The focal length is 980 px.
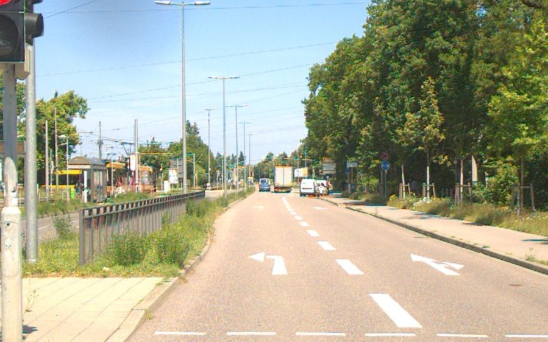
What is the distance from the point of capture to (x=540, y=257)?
60.4 ft

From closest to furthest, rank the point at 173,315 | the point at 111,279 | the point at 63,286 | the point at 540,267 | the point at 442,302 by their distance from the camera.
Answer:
1. the point at 173,315
2. the point at 442,302
3. the point at 63,286
4. the point at 111,279
5. the point at 540,267

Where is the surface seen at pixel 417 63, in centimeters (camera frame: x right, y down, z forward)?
(853, -610, 5858)

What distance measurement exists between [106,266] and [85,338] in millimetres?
6261

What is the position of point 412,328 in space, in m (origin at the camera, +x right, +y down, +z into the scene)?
(1.44, 1.56, 10.18)

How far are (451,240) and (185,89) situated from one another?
747 inches

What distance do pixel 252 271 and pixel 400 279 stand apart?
2719 millimetres

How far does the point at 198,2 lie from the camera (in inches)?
1645

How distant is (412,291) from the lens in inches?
533

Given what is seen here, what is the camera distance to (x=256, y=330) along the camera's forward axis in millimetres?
9974

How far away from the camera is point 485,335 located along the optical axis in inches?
384

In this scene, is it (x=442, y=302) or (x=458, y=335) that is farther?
(x=442, y=302)

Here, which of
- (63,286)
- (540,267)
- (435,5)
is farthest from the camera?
(435,5)

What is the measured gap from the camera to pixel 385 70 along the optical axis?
63.3 metres

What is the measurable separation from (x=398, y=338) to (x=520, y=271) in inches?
305

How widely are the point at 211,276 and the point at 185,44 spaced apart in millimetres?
27611

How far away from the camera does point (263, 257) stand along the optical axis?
64.2 feet

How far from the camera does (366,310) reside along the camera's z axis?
1152 cm

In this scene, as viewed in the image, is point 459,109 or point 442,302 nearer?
point 442,302

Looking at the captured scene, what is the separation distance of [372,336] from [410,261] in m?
9.43

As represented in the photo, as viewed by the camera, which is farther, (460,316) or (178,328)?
(460,316)

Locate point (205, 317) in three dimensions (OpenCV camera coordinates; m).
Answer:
(-0.76, 1.54, 10.84)

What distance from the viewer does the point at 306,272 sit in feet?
53.6
